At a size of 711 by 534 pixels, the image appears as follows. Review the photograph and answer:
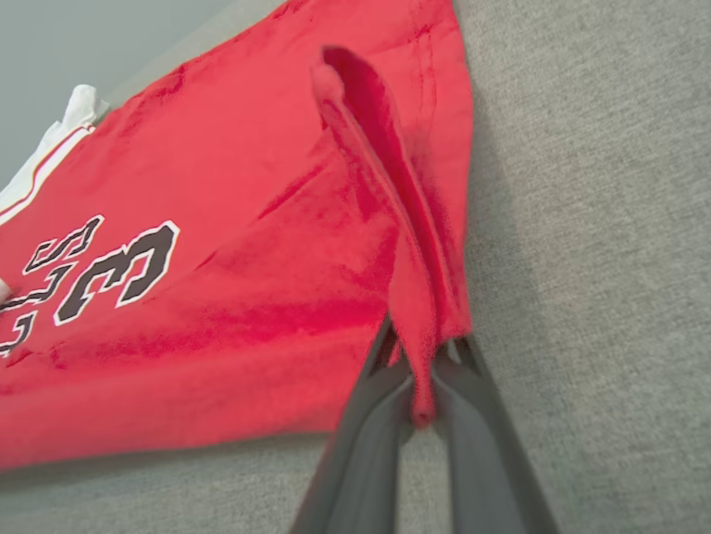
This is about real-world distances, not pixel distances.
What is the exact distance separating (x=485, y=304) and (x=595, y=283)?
0.100 feet

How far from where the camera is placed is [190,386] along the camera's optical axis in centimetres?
16.5

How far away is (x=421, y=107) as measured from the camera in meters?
0.162

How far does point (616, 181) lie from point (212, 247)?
15.8 cm

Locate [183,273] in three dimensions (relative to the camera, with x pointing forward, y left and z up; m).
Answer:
(0.205, 0.073, -0.003)

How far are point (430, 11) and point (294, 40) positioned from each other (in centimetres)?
8.2

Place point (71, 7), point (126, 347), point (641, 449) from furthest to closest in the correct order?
point (71, 7), point (126, 347), point (641, 449)

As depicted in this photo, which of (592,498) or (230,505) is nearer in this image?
(592,498)

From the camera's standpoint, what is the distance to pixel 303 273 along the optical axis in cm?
15.9

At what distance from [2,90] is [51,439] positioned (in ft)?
2.533

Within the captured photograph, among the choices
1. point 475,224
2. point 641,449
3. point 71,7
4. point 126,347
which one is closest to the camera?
point 641,449

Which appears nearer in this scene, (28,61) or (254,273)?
(254,273)

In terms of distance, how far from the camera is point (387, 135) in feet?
0.390

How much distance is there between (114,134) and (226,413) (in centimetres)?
24.3

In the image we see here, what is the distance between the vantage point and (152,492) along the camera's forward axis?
0.590 ft

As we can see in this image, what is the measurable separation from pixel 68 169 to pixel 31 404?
0.655 feet

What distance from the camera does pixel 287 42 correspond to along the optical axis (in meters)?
0.243

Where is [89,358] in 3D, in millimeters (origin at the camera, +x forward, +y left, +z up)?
(207, 114, -40)

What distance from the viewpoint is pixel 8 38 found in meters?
0.670

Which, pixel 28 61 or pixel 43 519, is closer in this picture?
pixel 43 519

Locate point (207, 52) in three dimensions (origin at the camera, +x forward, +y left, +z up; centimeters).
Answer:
(29.5, 9.2, 13.4)

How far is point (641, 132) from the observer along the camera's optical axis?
0.399ft

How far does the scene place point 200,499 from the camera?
16.5 cm
